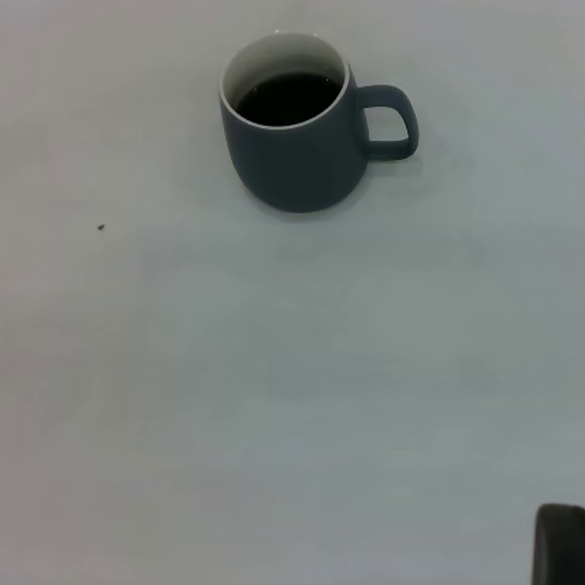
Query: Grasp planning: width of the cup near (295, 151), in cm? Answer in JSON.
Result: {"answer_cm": 10.2}
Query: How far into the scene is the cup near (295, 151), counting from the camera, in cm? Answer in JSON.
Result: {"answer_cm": 52.9}
